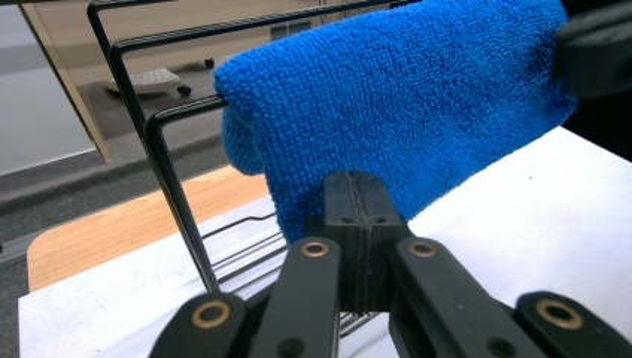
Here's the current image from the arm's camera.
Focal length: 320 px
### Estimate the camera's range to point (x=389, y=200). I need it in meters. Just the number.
0.09

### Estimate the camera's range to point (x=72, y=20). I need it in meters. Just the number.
1.01

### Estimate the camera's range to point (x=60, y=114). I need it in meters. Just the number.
1.11

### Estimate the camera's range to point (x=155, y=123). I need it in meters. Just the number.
0.09

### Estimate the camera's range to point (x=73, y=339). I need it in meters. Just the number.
0.28

